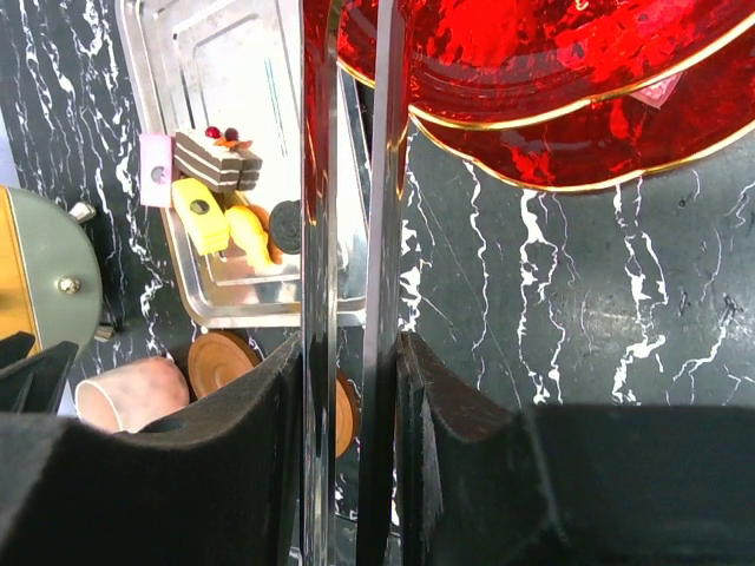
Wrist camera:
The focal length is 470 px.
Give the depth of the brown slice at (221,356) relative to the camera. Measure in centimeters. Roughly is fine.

~48 centimeters.

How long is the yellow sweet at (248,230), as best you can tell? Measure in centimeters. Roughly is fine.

~6 centimeters.

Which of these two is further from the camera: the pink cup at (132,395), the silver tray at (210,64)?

The pink cup.

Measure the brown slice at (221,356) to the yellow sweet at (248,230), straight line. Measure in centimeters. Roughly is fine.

~15 centimeters.

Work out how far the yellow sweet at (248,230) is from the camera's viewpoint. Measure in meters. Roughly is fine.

~0.41 meters.

